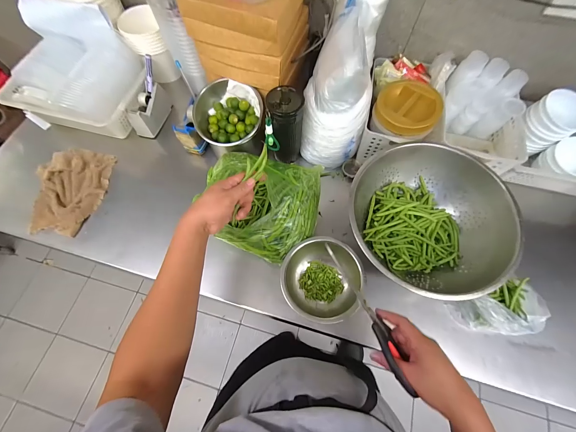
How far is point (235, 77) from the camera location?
2.041ft

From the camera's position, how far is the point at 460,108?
656 mm

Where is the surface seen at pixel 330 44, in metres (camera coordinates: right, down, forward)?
(0.081, -0.322, 0.480)

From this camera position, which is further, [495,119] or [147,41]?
[147,41]

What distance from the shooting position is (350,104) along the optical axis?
0.51 meters

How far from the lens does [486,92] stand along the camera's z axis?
62.3cm

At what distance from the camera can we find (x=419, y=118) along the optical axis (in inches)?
22.70

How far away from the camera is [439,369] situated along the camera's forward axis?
335 mm

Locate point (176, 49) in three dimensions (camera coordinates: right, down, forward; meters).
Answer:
(-0.312, -0.463, 0.713)

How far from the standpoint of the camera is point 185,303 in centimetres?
37.8

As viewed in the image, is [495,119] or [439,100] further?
[495,119]

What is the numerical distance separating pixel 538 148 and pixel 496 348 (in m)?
0.52

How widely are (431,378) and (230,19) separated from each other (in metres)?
0.69

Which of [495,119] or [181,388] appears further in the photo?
[181,388]

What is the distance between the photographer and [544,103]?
24.00 inches

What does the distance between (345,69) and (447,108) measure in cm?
39.3

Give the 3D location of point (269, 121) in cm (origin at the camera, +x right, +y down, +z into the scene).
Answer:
(-4.2, -21.2, 57.3)

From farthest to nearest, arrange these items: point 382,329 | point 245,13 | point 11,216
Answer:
point 11,216 → point 245,13 → point 382,329

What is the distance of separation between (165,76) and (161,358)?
0.86 metres

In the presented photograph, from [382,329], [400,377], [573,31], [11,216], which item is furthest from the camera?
[11,216]

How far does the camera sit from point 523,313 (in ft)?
1.76

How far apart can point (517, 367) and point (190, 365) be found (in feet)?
4.26

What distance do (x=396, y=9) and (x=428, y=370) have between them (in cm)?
74.3
